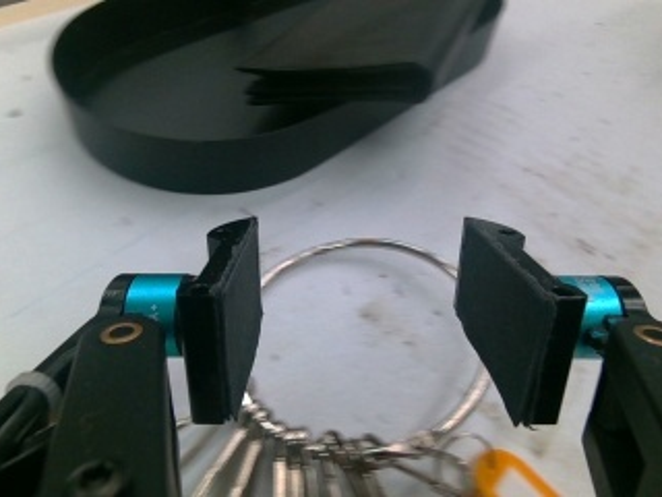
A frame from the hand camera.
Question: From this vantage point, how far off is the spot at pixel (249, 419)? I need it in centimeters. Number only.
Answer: 13.7

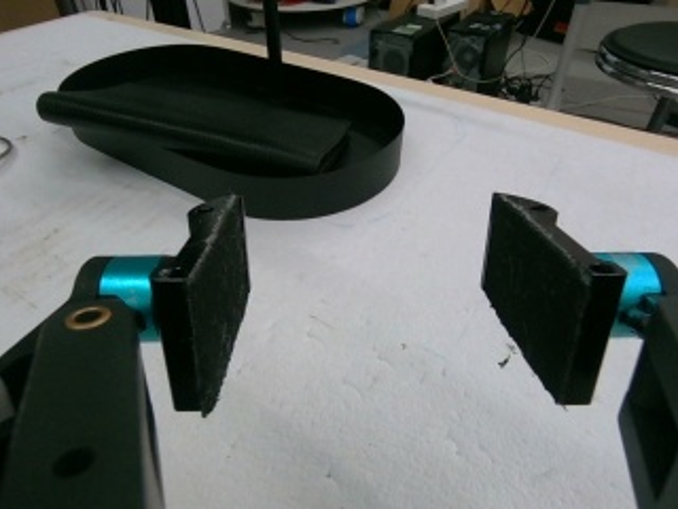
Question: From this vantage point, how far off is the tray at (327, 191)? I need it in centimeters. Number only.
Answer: 26.5

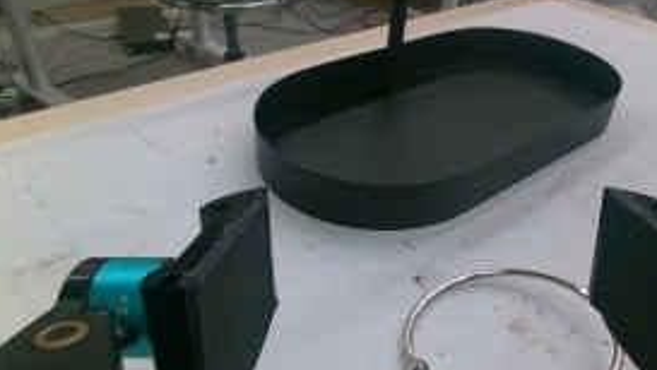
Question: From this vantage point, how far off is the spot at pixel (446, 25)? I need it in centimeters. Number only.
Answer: 57.3

